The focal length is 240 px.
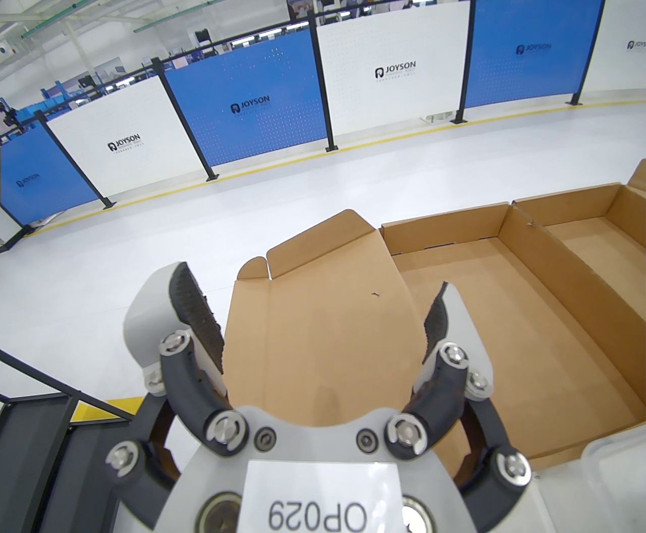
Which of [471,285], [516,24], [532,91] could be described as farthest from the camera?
[532,91]

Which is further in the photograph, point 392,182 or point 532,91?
point 532,91

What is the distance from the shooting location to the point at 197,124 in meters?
2.608

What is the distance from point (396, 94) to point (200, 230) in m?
2.371

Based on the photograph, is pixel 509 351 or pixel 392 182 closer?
pixel 509 351

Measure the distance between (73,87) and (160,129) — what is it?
79.51 inches

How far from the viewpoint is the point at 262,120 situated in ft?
8.619

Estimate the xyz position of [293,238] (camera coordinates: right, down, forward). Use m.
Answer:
(-0.033, -0.053, 0.394)

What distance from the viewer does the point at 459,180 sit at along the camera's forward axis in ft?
5.804

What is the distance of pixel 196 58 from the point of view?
231.4 centimetres

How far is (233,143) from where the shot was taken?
277.5cm

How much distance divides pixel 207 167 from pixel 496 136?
3.073 metres

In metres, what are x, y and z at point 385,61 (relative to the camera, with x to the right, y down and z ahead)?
(0.684, -2.001, 2.207)

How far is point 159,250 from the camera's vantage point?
192.1 centimetres

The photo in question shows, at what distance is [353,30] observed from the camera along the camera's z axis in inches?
80.44

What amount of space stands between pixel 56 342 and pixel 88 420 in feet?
2.708

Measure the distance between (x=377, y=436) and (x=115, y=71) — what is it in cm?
525.1

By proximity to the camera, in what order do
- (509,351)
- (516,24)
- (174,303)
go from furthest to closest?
1. (516,24)
2. (509,351)
3. (174,303)

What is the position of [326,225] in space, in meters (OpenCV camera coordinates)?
(0.020, -0.071, 0.377)

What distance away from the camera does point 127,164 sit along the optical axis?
8.820 ft

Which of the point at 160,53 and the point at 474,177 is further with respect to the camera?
the point at 160,53

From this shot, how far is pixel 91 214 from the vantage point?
9.001ft
